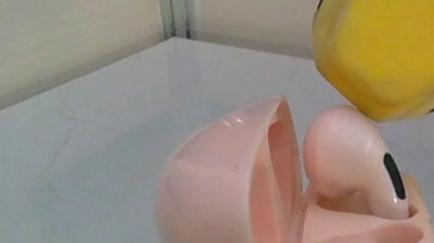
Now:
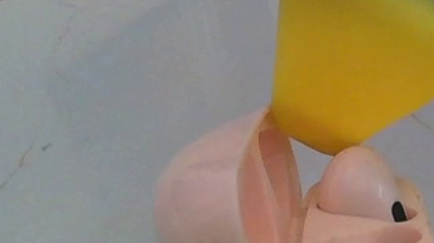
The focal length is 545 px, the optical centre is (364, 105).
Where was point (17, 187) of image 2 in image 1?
out of view
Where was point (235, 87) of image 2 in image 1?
hidden
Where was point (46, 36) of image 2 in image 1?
[42, 149]
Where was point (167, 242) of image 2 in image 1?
on the gripper
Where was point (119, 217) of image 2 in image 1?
out of view
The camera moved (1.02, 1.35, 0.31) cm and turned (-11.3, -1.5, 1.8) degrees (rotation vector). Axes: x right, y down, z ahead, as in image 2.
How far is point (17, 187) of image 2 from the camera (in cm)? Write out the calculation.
Same point in image 1: out of view, so can't triangulate
Estimated depth: about 31.9 cm
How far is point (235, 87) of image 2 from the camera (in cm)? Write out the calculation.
Same point in image 1: hidden, so can't triangulate
Estimated depth: about 39.9 cm
